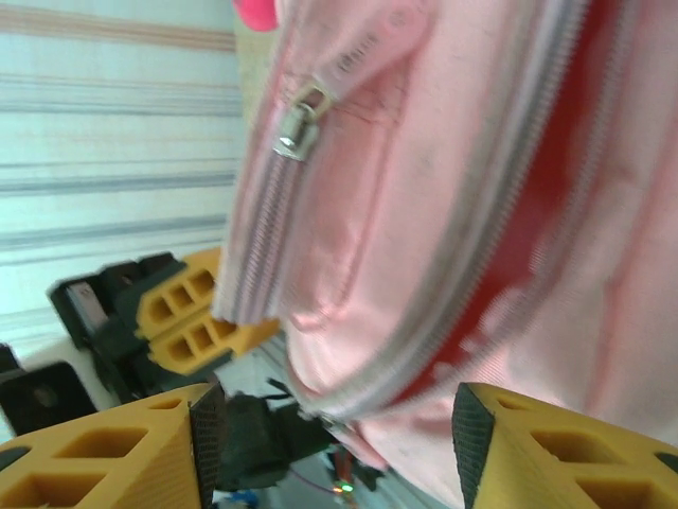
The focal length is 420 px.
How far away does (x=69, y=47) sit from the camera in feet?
1.933

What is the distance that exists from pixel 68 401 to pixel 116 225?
0.543m

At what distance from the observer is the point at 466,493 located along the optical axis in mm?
86

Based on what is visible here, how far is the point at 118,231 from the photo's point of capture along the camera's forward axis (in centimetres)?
65.1

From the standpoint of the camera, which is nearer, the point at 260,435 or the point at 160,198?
the point at 260,435

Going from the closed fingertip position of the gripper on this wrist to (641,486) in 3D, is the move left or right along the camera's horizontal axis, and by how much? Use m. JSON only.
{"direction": "right", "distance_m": 0.041}

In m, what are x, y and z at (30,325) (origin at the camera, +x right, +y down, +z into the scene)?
(-0.465, 0.107, 0.613)

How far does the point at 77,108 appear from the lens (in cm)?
60.4

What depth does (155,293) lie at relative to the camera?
0.585ft

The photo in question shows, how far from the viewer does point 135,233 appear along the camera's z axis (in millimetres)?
663

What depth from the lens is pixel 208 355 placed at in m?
0.170

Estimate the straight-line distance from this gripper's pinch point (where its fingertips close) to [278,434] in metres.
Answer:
0.380

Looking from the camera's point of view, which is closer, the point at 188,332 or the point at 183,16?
the point at 188,332

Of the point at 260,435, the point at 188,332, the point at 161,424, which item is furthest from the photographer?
the point at 260,435

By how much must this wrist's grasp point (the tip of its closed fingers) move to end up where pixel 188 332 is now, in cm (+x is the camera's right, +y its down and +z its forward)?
(-6.4, -0.3, 7.8)

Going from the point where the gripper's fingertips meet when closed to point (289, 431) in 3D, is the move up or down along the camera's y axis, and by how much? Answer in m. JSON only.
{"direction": "down", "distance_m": 0.157}

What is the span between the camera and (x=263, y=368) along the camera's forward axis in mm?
758

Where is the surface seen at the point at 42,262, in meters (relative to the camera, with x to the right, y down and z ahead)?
(-0.444, 0.014, 0.611)

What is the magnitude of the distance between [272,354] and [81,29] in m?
0.570

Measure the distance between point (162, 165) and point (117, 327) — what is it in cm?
54.8

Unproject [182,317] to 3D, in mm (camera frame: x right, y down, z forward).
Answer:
(-66, 27, 173)

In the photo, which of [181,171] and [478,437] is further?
[181,171]

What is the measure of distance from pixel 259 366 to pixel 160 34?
0.575 meters

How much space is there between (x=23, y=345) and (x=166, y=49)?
1.645 ft

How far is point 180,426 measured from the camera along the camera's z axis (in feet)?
0.234

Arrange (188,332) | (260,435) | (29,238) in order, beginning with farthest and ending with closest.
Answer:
1. (29,238)
2. (260,435)
3. (188,332)
